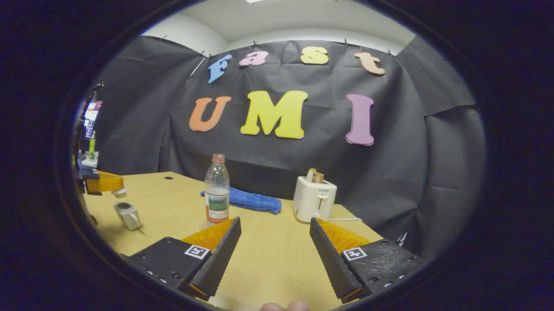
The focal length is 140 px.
> What's the distance from my viewpoint to the bottle, in centimeters? A rough figure will do. Answer in JSON.
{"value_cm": 27}
> In this image, which is closer: pixel (322, 133) or pixel (190, 74)? Answer in JSON.
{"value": "pixel (322, 133)"}
> At which pixel can you see the white toaster, and how far away, in centimeters? Answer in JSON.
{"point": [314, 198], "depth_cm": 41}
